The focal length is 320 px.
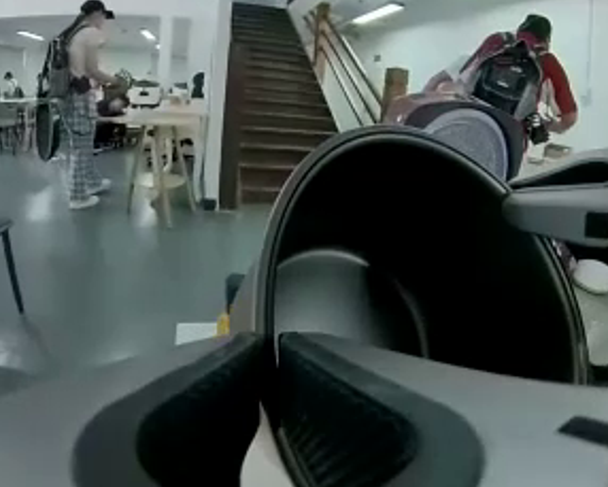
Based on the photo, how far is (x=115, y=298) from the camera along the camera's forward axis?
1.375 meters

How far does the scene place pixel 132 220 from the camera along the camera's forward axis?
2.120 meters

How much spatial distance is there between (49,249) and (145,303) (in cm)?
79.9

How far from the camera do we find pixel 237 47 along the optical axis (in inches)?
80.42

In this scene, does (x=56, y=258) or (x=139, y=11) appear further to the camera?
(x=139, y=11)

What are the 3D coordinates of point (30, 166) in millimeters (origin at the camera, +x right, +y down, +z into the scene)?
(-3033, -738, 2767)

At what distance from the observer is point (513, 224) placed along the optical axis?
0.671 feet

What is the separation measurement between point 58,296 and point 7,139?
12.173ft

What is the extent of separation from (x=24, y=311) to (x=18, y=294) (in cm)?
9.5

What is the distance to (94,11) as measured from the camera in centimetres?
162.2

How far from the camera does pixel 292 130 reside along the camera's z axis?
320.9 centimetres

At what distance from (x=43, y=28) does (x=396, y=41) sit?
583.2 cm

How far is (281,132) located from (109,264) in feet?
7.183

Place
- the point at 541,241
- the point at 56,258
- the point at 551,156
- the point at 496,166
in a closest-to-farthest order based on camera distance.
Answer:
the point at 541,241
the point at 496,166
the point at 56,258
the point at 551,156

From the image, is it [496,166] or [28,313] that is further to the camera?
[28,313]

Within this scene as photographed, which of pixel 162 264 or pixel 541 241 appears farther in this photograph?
pixel 162 264

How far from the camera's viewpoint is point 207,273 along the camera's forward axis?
1723 mm

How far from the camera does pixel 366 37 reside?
4608 millimetres

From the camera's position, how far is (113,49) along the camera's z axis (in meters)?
4.337

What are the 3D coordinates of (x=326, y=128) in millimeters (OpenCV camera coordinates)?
(263, -1249, 3374)

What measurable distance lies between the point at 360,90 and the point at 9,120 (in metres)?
4.439

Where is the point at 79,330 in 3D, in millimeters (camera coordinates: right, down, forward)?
(-891, 391, 1135)

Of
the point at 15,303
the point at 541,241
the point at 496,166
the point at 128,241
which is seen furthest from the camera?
the point at 128,241
